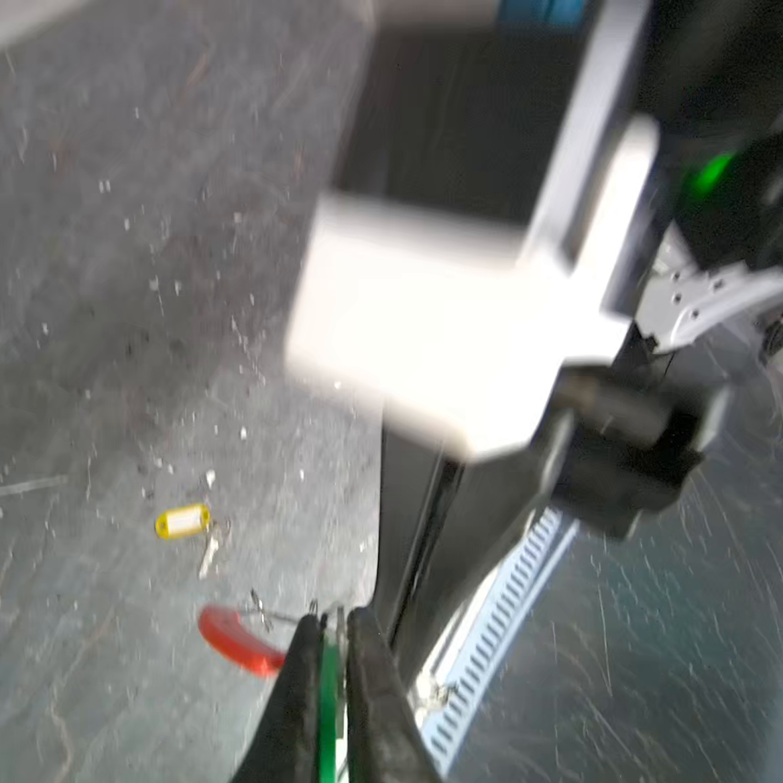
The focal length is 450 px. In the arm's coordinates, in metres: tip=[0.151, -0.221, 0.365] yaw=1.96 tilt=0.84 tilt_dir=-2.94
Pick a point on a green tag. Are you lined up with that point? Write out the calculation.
Green tag: pixel (329, 696)
Where the gripper would land if lowered straight down: (332, 641)
Offset right in the image ≈ -0.004 m
Offset up in the image ≈ -0.005 m
Image right, in the arm's axes = (cos(yaw), sin(yaw)) = (cos(1.96), sin(1.96)) = (-0.379, 0.925)
Image up, in the arm's axes = (-sin(yaw), cos(yaw)) = (-0.925, -0.379)
Move = offset right · image right + offset up · image up = -0.004 · (-0.379, 0.925) + (-0.005) · (-0.925, -0.379) = (0.006, -0.002) m
New position = tip + move = (0.151, -0.221) + (0.006, -0.002) = (0.157, -0.223) m
Distance to move = √(0.006² + (-0.002)²) = 0.006 m
Lined up (within 0.02 m)? 0.006 < 0.02, so yes
